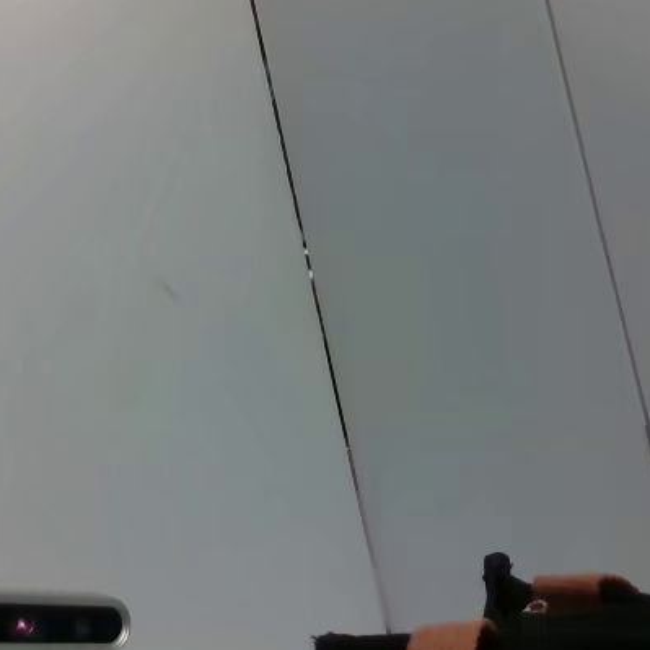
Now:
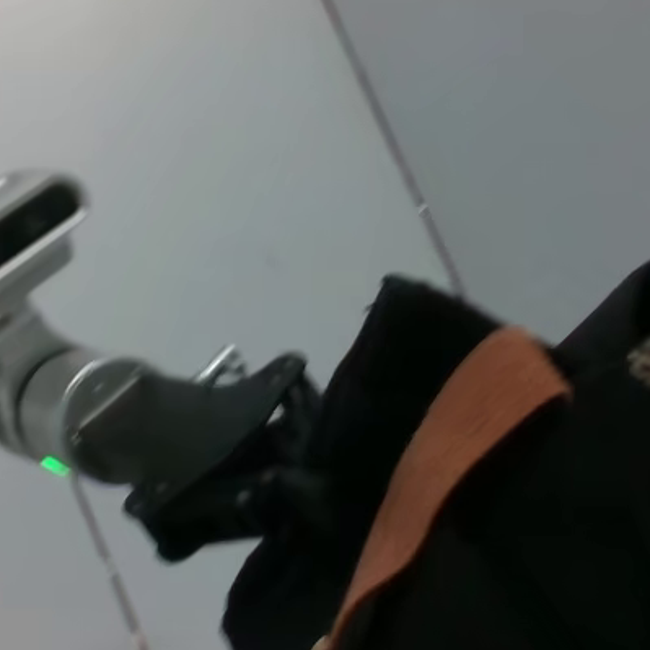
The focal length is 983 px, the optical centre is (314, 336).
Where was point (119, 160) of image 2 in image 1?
[42, 181]
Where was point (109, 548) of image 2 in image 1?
out of view
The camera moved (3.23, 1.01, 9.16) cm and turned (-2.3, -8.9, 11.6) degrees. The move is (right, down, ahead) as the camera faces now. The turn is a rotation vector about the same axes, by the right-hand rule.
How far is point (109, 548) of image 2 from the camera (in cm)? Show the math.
In image 1: out of view, so can't triangulate
Depth: about 80.6 cm
